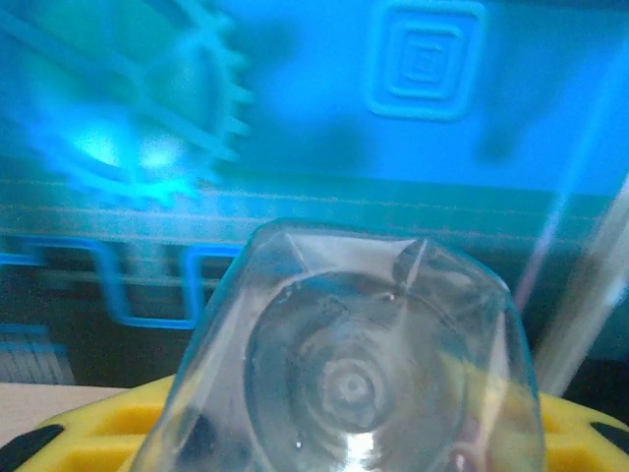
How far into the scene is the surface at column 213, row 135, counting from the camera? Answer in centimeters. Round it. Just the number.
44
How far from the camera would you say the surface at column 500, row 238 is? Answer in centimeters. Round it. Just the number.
50
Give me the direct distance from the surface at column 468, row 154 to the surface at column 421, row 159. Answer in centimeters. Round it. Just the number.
5
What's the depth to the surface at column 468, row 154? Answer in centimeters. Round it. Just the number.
45
